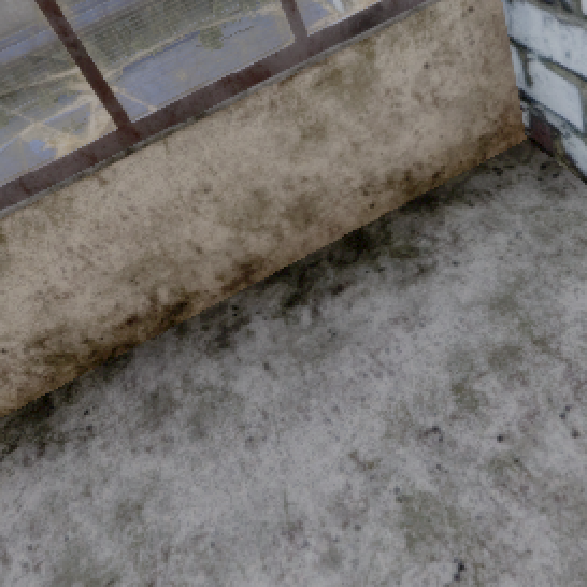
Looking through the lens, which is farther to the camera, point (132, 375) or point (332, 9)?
point (332, 9)

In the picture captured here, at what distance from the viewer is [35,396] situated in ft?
10.1

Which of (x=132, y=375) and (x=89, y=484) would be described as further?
(x=132, y=375)

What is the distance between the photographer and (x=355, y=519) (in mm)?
2148

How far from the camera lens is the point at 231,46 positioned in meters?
16.8

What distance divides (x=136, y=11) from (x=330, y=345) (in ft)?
59.1

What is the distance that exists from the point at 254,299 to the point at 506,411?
4.02 feet

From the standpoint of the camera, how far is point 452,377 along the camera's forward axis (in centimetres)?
234

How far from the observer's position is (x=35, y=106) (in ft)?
60.6

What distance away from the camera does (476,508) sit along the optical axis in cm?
202

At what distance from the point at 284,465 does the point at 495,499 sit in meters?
0.72

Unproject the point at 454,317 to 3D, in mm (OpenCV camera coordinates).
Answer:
(609, 83, 2513)

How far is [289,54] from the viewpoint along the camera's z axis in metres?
2.51

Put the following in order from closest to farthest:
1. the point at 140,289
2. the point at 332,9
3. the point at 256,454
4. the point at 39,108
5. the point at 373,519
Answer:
the point at 373,519 → the point at 256,454 → the point at 140,289 → the point at 332,9 → the point at 39,108

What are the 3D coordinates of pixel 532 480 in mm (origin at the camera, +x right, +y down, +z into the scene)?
(711, 546, 2000)

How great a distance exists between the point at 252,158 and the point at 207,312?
74 cm

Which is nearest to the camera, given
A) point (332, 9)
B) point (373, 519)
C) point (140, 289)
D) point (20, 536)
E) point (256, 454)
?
point (373, 519)

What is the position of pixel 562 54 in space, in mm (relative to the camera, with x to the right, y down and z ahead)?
(985, -873, 2357)

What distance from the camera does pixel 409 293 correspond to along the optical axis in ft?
8.78

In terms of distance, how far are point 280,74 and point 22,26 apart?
20.9 meters

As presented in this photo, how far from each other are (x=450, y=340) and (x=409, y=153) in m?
0.89

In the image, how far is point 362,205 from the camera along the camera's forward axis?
9.79 ft

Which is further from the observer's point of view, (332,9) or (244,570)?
(332,9)
